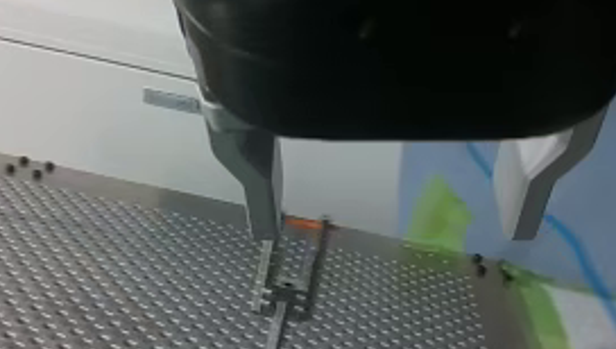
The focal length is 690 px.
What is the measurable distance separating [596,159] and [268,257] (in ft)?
2.74

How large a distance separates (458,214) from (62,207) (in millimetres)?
433

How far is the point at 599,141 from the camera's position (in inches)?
42.61

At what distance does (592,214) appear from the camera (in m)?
0.98

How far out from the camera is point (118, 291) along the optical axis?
1.895 ft

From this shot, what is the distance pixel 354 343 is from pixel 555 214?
1.762ft

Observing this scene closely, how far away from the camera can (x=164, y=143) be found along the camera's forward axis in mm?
1265

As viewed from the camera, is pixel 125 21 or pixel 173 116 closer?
pixel 173 116

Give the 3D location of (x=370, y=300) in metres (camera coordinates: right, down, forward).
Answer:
(0.059, 0.119, 0.643)

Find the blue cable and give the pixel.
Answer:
(594,286)

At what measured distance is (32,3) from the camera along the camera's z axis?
1403mm

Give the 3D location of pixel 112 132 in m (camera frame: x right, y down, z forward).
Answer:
(-0.354, -0.075, 1.269)

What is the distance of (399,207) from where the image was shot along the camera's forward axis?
3.368 ft

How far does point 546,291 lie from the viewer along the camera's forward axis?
0.73m

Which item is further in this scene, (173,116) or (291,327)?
(173,116)

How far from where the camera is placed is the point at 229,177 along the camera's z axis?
1.27 m

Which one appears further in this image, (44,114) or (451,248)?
(44,114)

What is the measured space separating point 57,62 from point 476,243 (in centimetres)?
78.7
